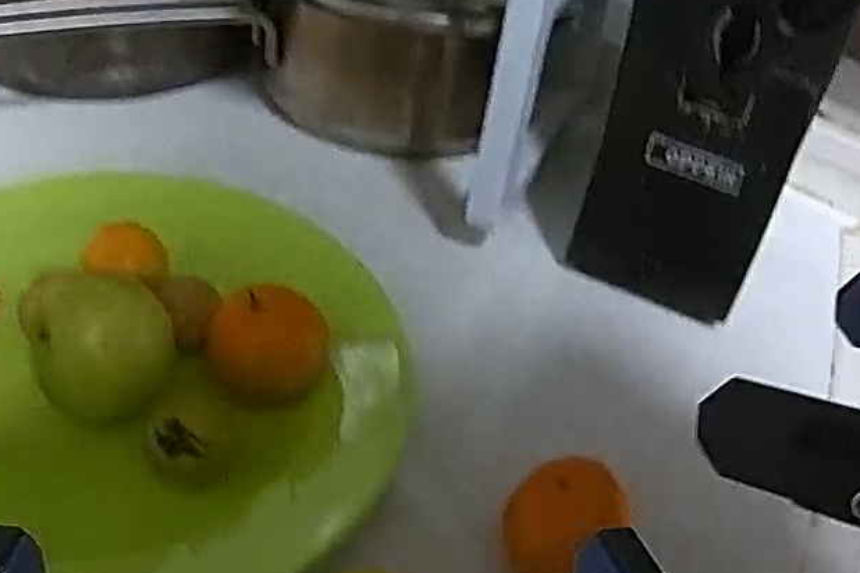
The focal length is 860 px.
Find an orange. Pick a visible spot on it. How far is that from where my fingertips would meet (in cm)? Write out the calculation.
Where the fingertips would meet: at (308, 536), depth ≈ 13.1 cm
Orange: at (569, 497), depth ≈ 23.8 cm
Ahead = object depth - fingertip depth = 23.8 - 13.1 = 10.7 cm
Right of the fingertips ≈ 7.6 cm
Down from the fingertips ≈ 1.9 cm
Distance = sqrt(ahead^2 + right^2 + down^2) = sqrt(10.7^2 + 7.6^2 + 1.9^2) = 13.3 cm
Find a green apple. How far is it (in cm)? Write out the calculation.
Location: (106, 352)
Edge pixels: (97, 423), (109, 275)
Size in the image = sqrt((109 - 97)^2 + (423 - 275)^2) = 148 px
True size ≈ 4.7 cm
Distance = focal length * true size / size in the image = 860 * 4.7 / 148 = 27.3 cm
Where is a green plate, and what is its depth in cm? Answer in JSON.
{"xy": [145, 559], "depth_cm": 23.6}
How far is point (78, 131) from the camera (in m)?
0.43
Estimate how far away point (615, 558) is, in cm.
10.2
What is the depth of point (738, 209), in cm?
32.4
